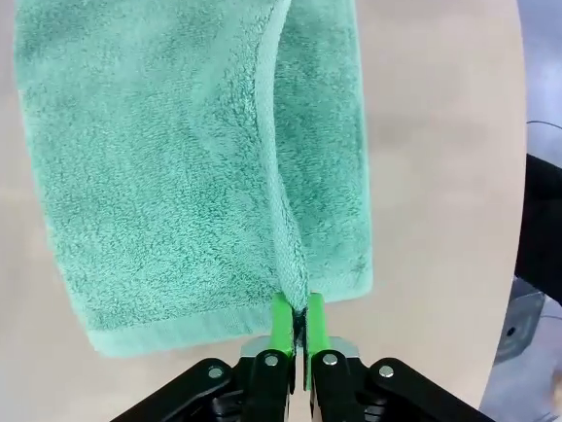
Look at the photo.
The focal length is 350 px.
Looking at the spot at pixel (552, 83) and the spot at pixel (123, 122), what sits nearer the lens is the spot at pixel (123, 122).
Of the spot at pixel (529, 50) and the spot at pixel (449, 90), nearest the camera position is the spot at pixel (449, 90).
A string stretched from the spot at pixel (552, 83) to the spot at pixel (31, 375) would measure 176.9 cm.
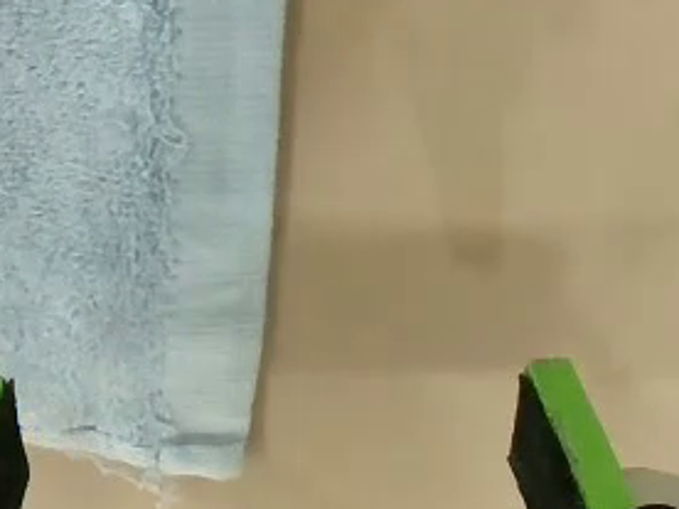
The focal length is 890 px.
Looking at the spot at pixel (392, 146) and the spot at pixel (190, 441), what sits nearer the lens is the spot at pixel (392, 146).
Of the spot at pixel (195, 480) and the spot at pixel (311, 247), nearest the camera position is the spot at pixel (311, 247).
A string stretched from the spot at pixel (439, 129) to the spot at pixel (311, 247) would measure 3.2 cm.
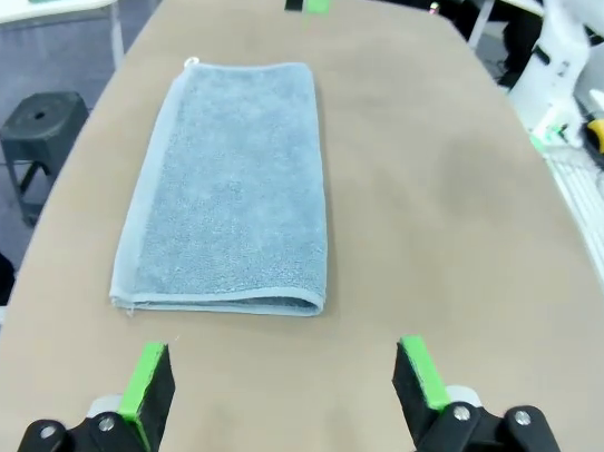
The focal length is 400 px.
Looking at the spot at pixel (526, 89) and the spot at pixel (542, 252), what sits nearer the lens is the spot at pixel (542, 252).
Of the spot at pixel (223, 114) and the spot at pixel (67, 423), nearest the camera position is the spot at pixel (67, 423).
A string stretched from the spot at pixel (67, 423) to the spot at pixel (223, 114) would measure 35.6 cm.
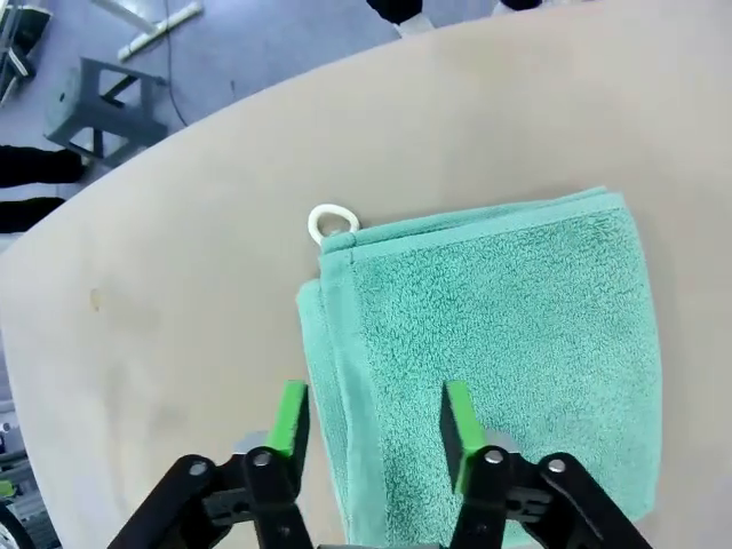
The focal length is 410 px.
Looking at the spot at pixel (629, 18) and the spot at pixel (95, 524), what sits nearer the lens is the spot at pixel (629, 18).
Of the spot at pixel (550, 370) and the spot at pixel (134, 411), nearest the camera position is the spot at pixel (550, 370).
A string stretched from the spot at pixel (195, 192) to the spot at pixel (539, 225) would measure 22.0 cm.
